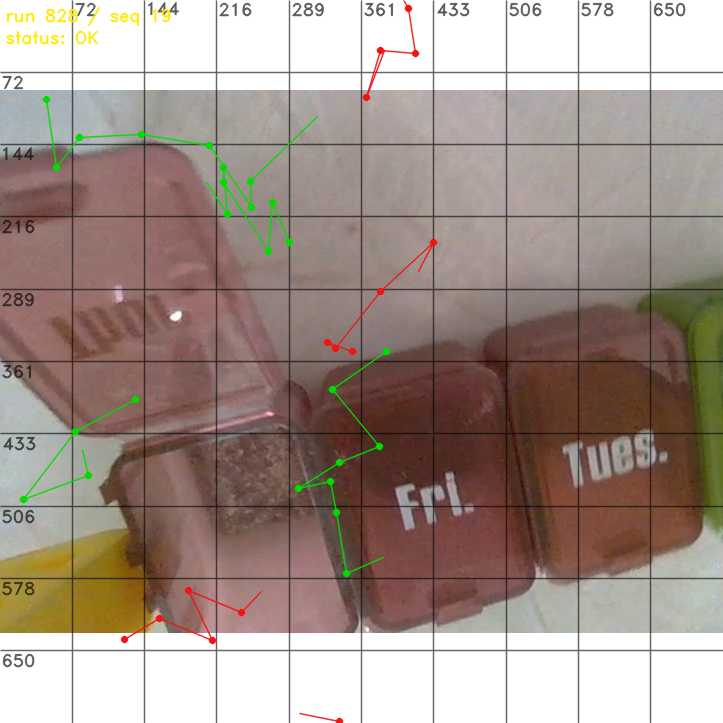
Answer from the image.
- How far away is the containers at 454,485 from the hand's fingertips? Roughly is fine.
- roughly 15 millimeters
